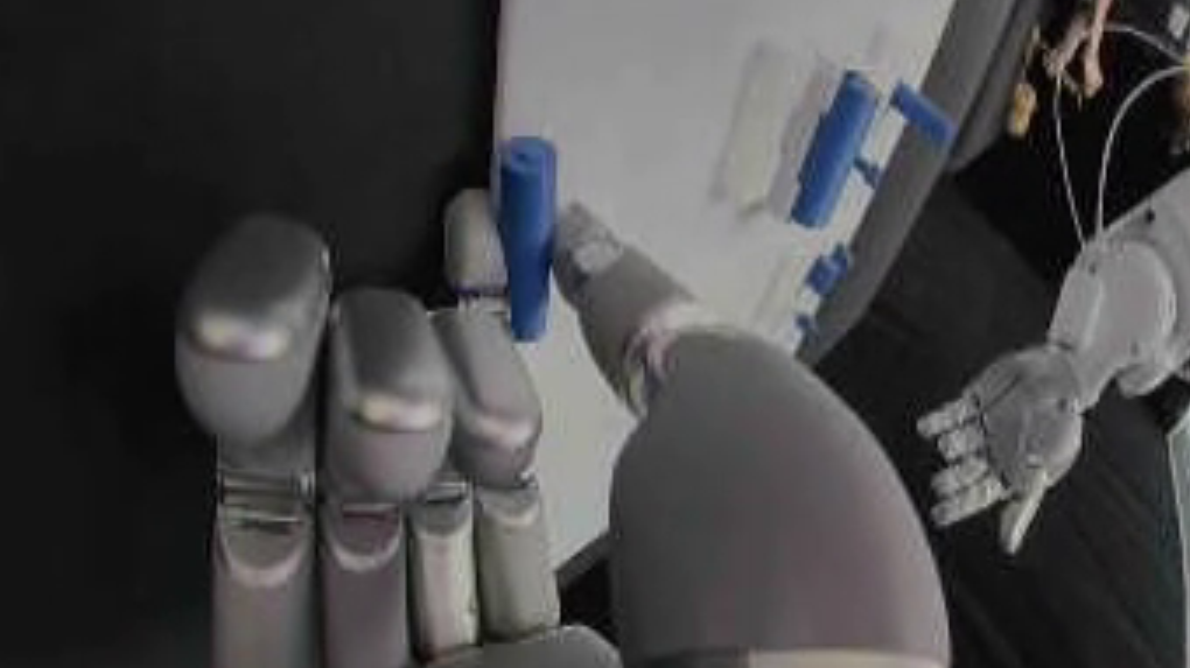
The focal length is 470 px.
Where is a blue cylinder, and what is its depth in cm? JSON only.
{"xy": [838, 138], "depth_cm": 18.2}
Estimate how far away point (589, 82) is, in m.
0.13
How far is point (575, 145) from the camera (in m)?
0.14
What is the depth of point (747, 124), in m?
0.18
